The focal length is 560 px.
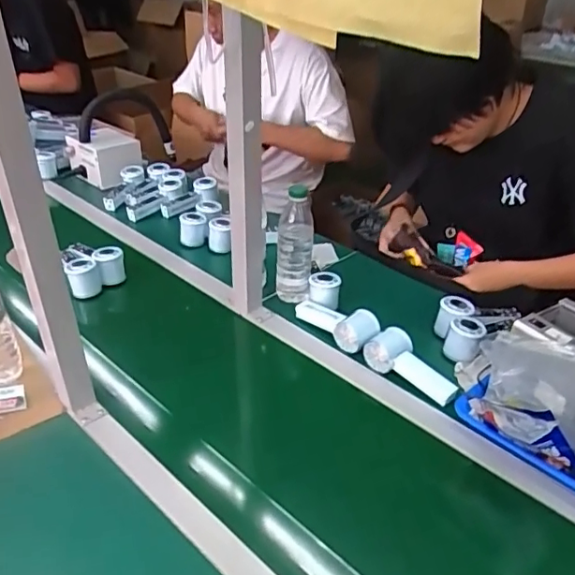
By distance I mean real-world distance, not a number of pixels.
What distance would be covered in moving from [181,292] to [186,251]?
167 mm

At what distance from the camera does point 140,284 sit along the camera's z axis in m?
1.063

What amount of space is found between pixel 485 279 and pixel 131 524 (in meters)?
0.759

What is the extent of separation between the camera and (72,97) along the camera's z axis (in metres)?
1.993

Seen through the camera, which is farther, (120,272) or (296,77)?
(296,77)

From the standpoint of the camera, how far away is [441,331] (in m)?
0.945

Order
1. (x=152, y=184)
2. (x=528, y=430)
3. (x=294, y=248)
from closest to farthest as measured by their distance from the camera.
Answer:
(x=528, y=430) → (x=294, y=248) → (x=152, y=184)

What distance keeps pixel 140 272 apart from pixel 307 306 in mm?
358

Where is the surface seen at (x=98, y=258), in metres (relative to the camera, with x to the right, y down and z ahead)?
(-0.349, -0.052, 1.037)

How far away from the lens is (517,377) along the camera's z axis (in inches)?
29.17

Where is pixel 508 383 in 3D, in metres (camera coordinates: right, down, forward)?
(0.299, 0.130, 0.750)

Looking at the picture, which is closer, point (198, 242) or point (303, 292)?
point (303, 292)

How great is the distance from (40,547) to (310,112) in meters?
1.359

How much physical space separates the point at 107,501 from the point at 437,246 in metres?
0.809

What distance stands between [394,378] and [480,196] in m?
0.495

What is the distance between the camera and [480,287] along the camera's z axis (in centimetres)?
107.8

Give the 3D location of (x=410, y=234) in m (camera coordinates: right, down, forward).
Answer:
(0.254, -0.108, 1.162)

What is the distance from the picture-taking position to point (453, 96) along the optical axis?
1.055m

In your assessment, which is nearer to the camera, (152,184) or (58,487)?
(58,487)

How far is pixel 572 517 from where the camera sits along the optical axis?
26.96 inches

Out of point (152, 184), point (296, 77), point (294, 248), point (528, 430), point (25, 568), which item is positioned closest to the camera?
point (528, 430)

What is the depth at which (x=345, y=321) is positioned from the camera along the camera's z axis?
0.906 meters

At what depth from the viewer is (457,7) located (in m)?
0.371
